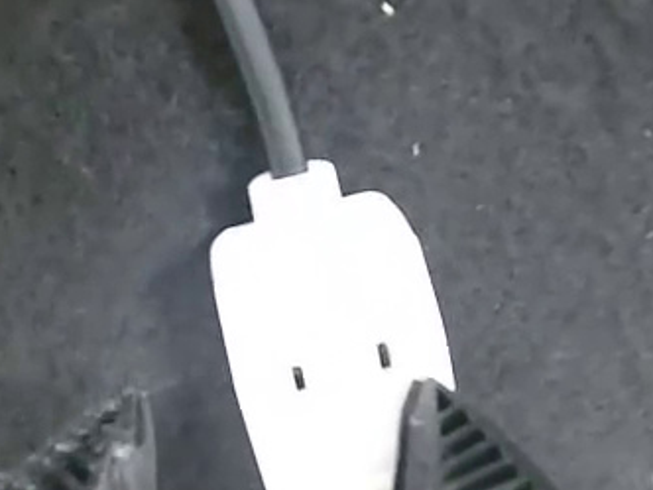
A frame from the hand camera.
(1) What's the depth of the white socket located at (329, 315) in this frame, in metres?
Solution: 0.119 metres.
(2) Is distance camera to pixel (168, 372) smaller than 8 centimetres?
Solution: No.
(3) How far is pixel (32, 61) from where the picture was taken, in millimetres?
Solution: 117 millimetres.
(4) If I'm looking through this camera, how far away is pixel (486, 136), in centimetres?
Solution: 13.0 centimetres.
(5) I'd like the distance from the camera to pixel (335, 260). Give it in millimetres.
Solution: 119 millimetres.
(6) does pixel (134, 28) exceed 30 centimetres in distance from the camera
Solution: No.
